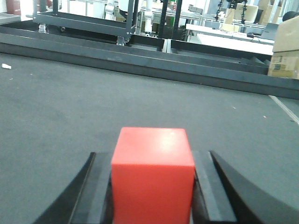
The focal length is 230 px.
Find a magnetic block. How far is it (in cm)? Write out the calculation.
Position in the image: (153, 172)
Edge pixels: (111, 175), (194, 175)
Size in the image = 194 - 111 = 83 px
Real size ~ 3.3 cm
Depth = focal length * real size / size in the image = 230 * 3.3 / 83 = 9.1 cm
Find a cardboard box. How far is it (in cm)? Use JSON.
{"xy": [286, 53], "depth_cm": 99.3}
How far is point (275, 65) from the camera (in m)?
1.06
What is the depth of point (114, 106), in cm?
68.4
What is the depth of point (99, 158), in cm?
10.2
